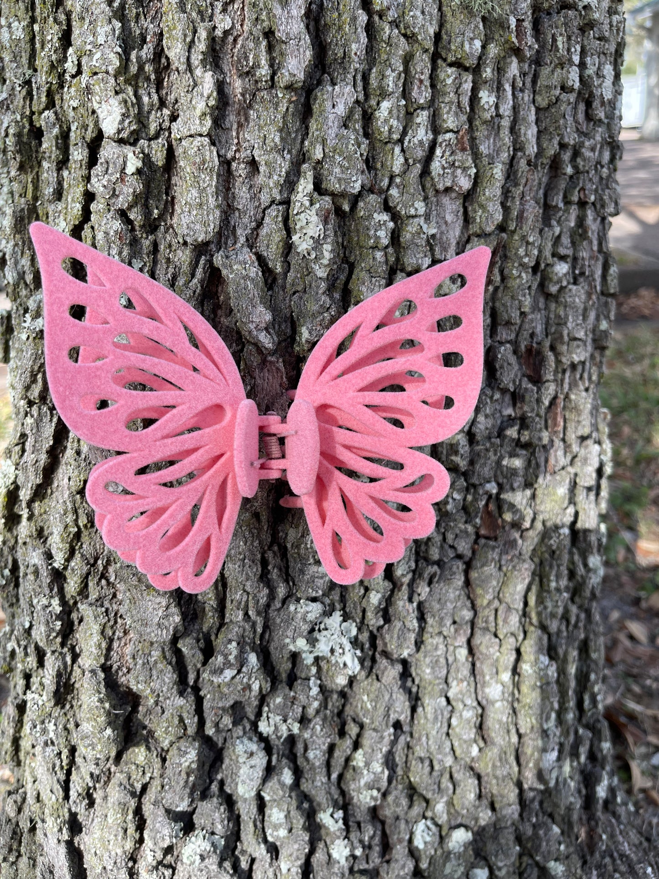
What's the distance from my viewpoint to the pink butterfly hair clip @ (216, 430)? Approx. 25.4 cm
